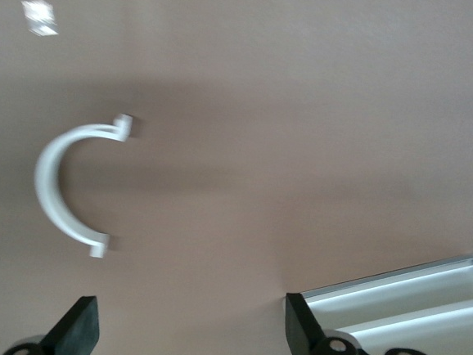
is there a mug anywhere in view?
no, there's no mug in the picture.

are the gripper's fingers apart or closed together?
spread apart

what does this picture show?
a white c-shaped piece lies on a plain brownish surface, with a small shiny scrap at the top left, black gripper fingers at the bottom and a pale ridged object in the lower right corner.

Needed: the hand-frame displacement taking the fingertips to the white C-shaped plastic clip at column 47, row 179. A rough figure will do. Write numbers in words.
Two hundred one millimetres left / forty-three millimetres up / two hundred thirty-nine millimetres forward

